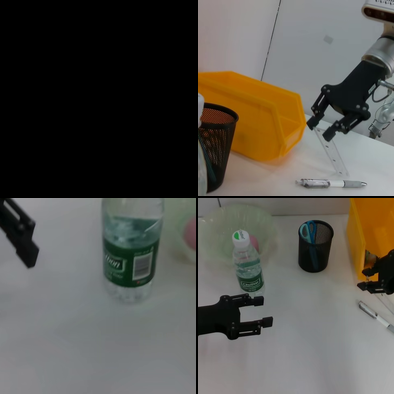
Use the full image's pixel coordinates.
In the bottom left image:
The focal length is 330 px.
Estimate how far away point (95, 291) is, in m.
0.40
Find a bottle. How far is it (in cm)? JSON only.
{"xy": [130, 248], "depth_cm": 33.8}
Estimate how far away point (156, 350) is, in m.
0.36
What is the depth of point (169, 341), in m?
0.37
